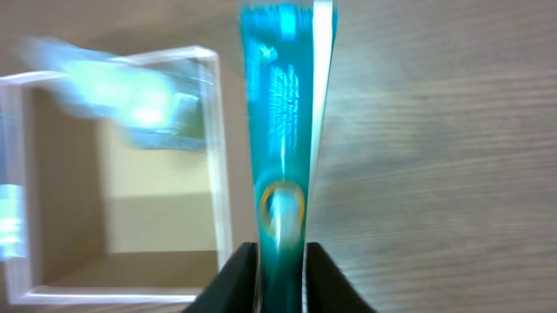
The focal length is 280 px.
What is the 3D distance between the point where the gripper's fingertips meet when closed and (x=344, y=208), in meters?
0.211

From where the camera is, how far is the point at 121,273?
0.962 feet

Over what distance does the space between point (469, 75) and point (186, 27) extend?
30.1cm

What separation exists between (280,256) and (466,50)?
29.9 centimetres

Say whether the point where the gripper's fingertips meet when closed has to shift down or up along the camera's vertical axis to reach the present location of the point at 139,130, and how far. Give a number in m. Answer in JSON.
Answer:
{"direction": "up", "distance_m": 0.053}

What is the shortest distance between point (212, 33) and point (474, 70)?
0.894 ft

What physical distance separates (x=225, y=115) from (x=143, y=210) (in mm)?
149

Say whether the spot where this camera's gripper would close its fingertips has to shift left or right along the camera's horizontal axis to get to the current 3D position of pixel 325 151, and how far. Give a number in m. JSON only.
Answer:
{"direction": "right", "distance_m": 0.052}

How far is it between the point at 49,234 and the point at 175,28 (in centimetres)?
25.0

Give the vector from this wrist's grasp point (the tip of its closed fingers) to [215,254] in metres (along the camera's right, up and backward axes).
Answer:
(-0.066, -0.074, -0.215)

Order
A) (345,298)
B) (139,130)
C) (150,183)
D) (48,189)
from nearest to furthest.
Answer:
(345,298) → (139,130) → (48,189) → (150,183)

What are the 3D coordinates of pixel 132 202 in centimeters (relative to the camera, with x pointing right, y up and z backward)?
(-16.7, -5.5, -32.7)

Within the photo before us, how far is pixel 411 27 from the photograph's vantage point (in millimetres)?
281

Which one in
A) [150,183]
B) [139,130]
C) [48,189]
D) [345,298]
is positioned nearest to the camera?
[345,298]

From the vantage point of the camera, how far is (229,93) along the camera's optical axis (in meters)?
0.307

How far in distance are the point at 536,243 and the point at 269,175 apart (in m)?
0.320

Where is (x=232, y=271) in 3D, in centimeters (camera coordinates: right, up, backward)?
(-1.1, -2.9, -7.1)

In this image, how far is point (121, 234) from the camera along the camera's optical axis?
12.98 inches

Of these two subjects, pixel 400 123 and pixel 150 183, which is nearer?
pixel 400 123

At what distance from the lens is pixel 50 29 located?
1.131 feet

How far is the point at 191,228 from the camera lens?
317mm

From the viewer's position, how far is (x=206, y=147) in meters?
0.313

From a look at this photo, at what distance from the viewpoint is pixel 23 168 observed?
0.247m

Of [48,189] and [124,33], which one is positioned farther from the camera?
[124,33]

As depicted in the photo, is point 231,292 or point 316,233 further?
point 316,233

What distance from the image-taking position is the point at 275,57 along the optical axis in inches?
3.04

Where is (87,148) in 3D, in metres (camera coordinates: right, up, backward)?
(-0.213, 0.008, -0.316)
